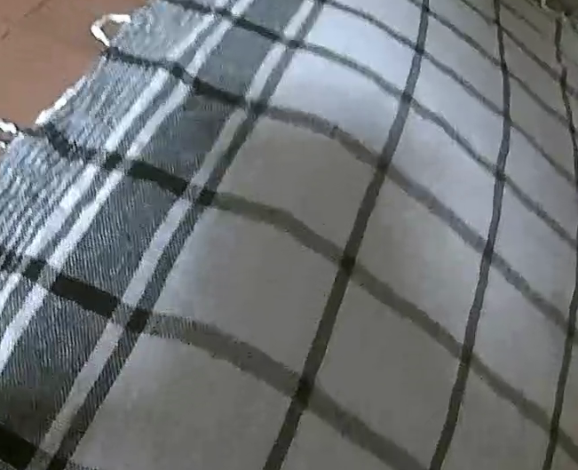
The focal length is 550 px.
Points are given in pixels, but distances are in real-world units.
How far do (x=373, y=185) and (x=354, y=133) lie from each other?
26 mm

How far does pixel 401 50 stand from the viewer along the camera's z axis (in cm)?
29.0

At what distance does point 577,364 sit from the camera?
0.771 feet

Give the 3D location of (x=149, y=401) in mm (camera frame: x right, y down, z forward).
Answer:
(-42, 50, 156)

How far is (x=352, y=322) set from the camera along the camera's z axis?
195 mm

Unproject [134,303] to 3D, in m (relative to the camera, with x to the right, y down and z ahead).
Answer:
(-0.049, 0.022, 0.169)

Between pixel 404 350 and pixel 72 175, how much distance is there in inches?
5.36

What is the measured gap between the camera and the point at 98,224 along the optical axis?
17.7 cm

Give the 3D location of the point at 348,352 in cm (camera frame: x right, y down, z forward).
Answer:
(2.2, 4.0, 18.9)

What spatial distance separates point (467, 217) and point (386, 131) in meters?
0.052

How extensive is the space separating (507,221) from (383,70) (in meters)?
0.094

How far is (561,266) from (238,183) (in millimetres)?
172

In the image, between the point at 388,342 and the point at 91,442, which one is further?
the point at 388,342

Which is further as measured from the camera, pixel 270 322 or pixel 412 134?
pixel 412 134

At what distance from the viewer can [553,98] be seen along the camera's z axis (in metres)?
0.341

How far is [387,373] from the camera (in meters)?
0.191

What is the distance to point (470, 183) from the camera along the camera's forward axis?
0.255 meters

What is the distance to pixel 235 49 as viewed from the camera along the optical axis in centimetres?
24.2

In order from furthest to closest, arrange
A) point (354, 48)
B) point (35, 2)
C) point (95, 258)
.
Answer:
point (354, 48) → point (35, 2) → point (95, 258)

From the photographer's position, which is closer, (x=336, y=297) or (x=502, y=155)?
(x=336, y=297)

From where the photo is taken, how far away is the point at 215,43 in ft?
0.786

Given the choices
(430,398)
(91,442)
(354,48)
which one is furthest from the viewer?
(354,48)

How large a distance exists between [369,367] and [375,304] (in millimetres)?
24
